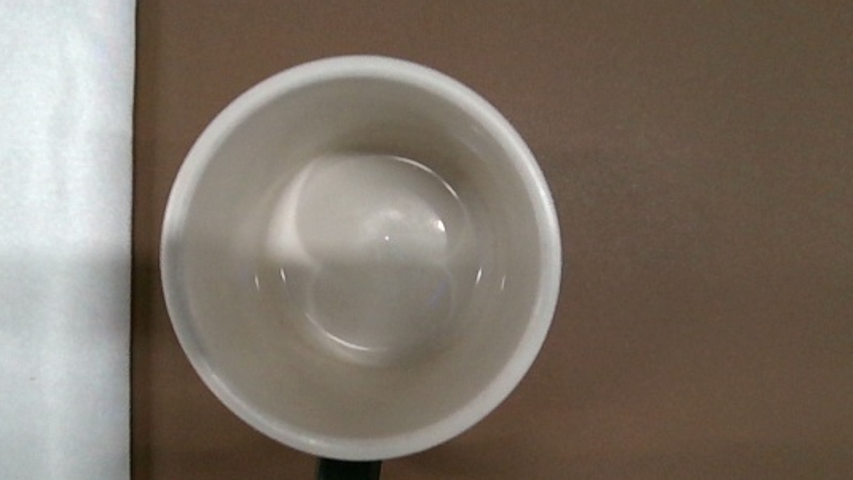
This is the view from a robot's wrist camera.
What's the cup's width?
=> 9.6 centimeters
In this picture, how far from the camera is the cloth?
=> 22.2 centimeters
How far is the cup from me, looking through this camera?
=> 22.7 centimeters
